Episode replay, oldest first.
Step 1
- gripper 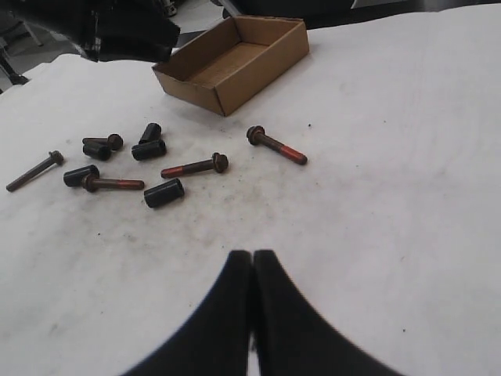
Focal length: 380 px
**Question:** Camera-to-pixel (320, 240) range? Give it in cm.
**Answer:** 28.2 cm.

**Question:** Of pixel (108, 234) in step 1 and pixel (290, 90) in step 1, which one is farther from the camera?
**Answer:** I think pixel (290, 90) in step 1.

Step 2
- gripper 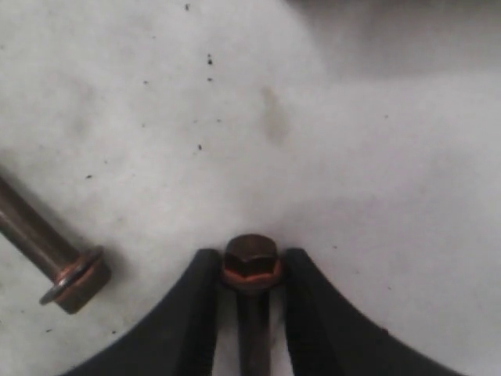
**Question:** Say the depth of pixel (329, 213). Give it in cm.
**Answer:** I'd say 11.9 cm.

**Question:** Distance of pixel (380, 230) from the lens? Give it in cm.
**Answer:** Maybe 12.3 cm.

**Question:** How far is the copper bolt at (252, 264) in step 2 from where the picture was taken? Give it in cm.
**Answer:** It's roughly 10.6 cm from the lens.

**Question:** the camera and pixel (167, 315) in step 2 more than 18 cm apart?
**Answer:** no

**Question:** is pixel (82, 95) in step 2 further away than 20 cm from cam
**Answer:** no

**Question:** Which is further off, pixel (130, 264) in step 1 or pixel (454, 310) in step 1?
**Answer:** Pixel (130, 264) in step 1 is the farther one.

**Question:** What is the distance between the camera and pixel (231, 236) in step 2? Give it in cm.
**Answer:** Estimated at 11.8 cm.

